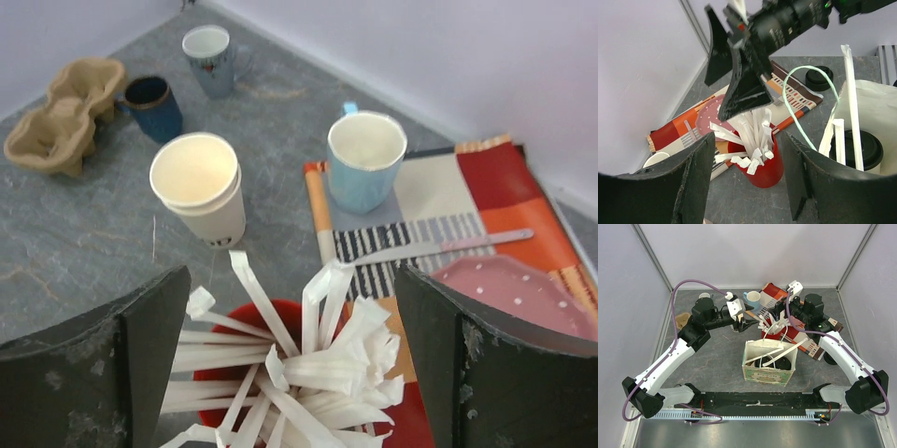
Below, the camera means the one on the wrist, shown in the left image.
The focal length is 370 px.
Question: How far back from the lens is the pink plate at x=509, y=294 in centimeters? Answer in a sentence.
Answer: From where the picture was taken, the pink plate at x=509, y=294 is about 40.5cm away.

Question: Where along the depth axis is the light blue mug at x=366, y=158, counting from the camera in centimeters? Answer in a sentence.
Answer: The distance from the camera to the light blue mug at x=366, y=158 is 45.6cm.

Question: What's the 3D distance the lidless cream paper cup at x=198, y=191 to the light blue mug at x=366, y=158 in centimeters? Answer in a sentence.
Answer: A straight line from the lidless cream paper cup at x=198, y=191 to the light blue mug at x=366, y=158 would be 20.9cm long.

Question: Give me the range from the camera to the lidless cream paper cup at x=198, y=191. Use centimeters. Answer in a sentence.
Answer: In this image, the depth of the lidless cream paper cup at x=198, y=191 is roughly 43.0cm.

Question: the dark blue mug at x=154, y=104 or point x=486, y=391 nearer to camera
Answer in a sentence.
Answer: Weighing the dark blue mug at x=154, y=104 against point x=486, y=391 for camera distance, the nearer is point x=486, y=391.

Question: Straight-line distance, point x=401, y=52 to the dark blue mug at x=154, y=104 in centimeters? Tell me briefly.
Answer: Point x=401, y=52 and the dark blue mug at x=154, y=104 are 36.0cm apart.

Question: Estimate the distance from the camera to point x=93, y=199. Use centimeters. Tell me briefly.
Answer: In camera coordinates, point x=93, y=199 has a depth of 50.7cm.

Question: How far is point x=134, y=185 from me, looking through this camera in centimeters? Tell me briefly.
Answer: The depth of point x=134, y=185 is 51.6cm.

